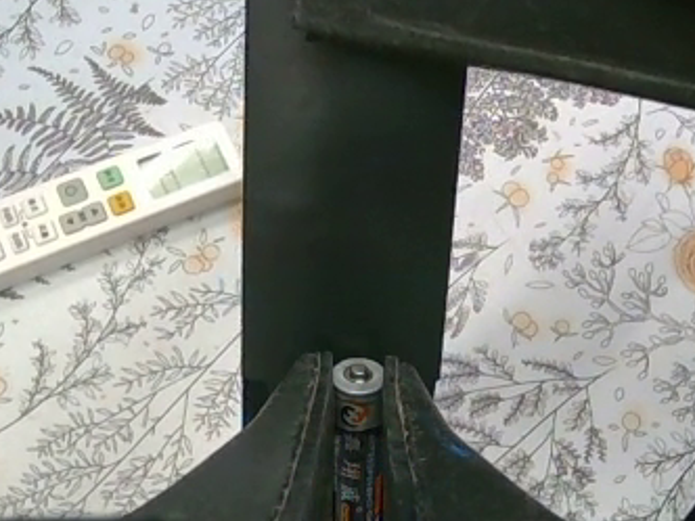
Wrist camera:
From the camera, how far is the surface at x=287, y=235 in centimeters? A rough figure will do. Use a full sentence.
The surface at x=287, y=235 sits 15 cm from the camera.
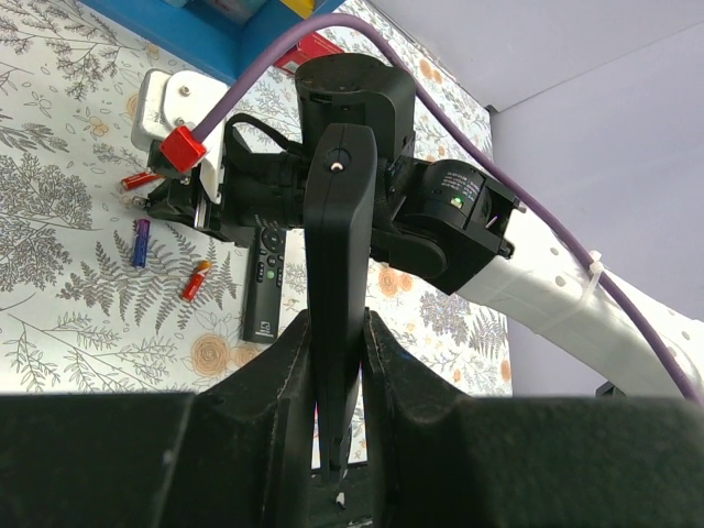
From the camera, how far is the surface at x=35, y=99 in centimeters? A rough figure will do. Use a full sentence.
The surface at x=35, y=99 sits 34 cm from the camera.
